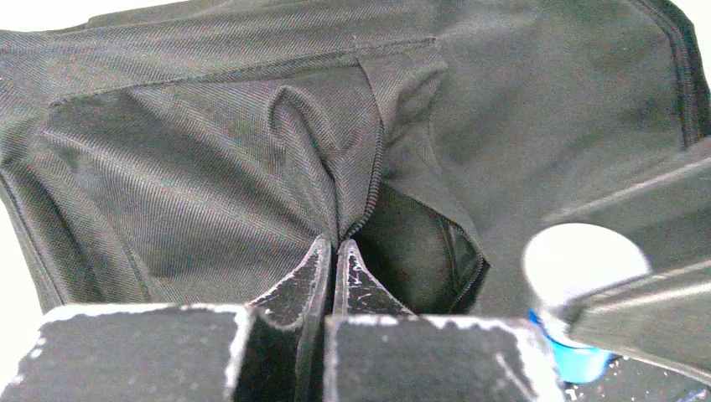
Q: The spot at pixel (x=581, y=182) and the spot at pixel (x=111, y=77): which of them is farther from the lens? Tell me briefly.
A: The spot at pixel (x=581, y=182) sits farther back.
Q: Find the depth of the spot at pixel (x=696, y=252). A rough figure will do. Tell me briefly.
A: The spot at pixel (x=696, y=252) sits about 0.11 meters away.
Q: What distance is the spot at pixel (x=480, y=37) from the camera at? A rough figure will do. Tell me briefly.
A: Roughly 0.22 meters from the viewpoint.
